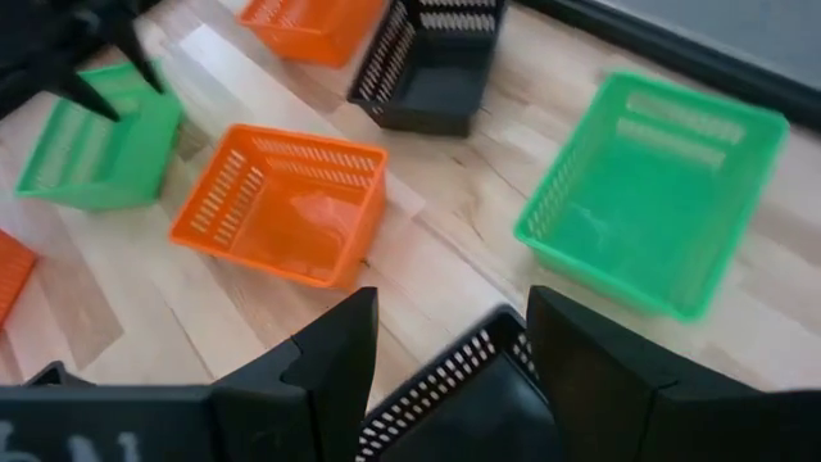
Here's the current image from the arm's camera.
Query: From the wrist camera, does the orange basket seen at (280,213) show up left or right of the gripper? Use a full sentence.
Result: Compared with the jaws, the orange basket seen at (280,213) is off to the left.
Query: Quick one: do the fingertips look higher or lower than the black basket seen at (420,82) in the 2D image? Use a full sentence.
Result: In the 2D image, the fingertips appear lower than the black basket seen at (420,82).
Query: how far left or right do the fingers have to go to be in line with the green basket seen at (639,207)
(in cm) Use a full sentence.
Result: Lining my fingers up with the green basket seen at (639,207) takes a sideways move of 15.8 cm right.
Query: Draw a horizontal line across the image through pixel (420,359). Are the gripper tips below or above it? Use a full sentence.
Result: The gripper tips appear above pixel (420,359) in the image.
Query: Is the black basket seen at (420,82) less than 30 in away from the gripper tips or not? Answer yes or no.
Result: Yes
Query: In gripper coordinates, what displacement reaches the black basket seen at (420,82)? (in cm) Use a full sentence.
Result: Measured from the fingertips in the gripper frame, the black basket seen at (420,82) lies 0.6 cm left, 5.1 cm up and 34.1 cm forward.
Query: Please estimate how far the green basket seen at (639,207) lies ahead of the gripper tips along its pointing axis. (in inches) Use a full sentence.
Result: Projected onto the approach axis, the distance from the fingertips to the green basket seen at (639,207) comes to 8.1 in.
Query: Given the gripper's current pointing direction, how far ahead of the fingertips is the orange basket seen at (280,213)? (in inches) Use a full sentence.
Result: The along-axis distance from the fingertips to the orange basket seen at (280,213) works out to 10.5 in.
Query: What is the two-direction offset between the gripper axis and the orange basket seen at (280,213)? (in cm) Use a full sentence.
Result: In the gripper's own frame, pointing the fingers straight at the orange basket seen at (280,213) calls for a shift of 13.4 cm left and 6.0 cm down.
